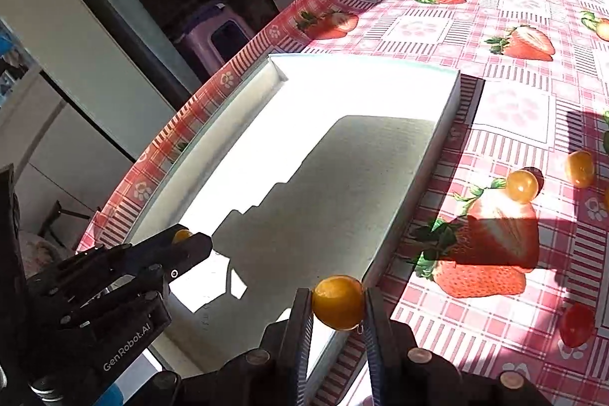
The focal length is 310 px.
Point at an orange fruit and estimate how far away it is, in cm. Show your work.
Location: (336, 300)
Edge pixels: (338, 275), (338, 329)
Size in pixels = 329 - 275 = 54 px
Physical size ≈ 2.1 cm
Depth = focal length * physical size / size in pixels = 310 * 2.1 / 54 = 12.1 cm
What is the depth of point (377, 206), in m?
0.206
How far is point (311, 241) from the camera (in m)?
0.209
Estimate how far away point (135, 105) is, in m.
0.991
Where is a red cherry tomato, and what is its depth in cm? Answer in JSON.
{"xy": [578, 322], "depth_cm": 12.0}
